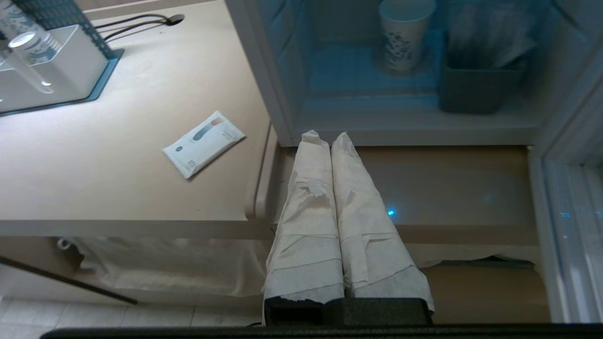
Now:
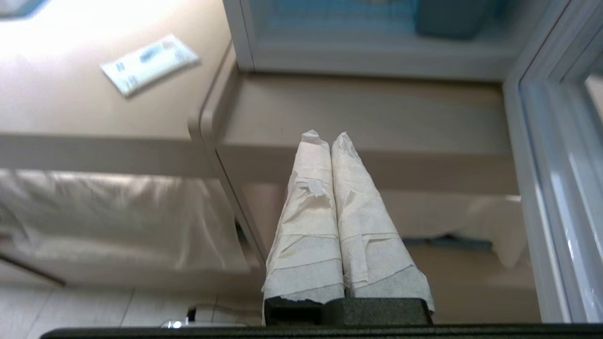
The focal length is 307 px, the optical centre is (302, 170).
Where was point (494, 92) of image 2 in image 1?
[521, 154]
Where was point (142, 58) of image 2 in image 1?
[195, 137]
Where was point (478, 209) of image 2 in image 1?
hidden
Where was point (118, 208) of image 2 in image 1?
[179, 246]
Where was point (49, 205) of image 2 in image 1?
[122, 245]
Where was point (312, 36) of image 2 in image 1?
[343, 117]
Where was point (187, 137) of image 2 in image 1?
[244, 220]
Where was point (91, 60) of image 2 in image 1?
[152, 144]
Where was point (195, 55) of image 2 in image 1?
[241, 133]
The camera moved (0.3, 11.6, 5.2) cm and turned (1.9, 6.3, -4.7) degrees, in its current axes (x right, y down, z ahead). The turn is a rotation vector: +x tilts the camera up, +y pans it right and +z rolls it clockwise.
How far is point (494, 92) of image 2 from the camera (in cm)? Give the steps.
Same point in image 1: (521, 154)
Lens distortion: small
Without the rotation = (521, 154) rotated by (-1.9, -6.3, 4.7) degrees = (474, 180)
Shift in y = 180 - 92 = 88 px
Pixels from centre = 180 - 170 = 10 px
Depth = (focal length · move down - pixels from centre · move ahead) / shift = (307 · 11.6 - 10 · 5.2) / 88 = (3561.2 - 52) / 88 = 3509.2 / 88 = 39.9 cm
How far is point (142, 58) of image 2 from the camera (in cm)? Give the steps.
Same point in image 1: (195, 137)
Lens distortion: small
Without the rotation = (195, 137) rotated by (-1.9, -6.3, 4.7) degrees = (159, 136)
Shift in y = 136 - 58 = 78 px
Pixels from centre = 136 - 170 = -34 px
Depth = (focal length · move down - pixels from centre · move ahead) / shift = (307 · 11.6 - (-34) · 5.2) / 78 = (3561.2 - (-176.8)) / 78 = 3738 / 78 = 47.9 cm
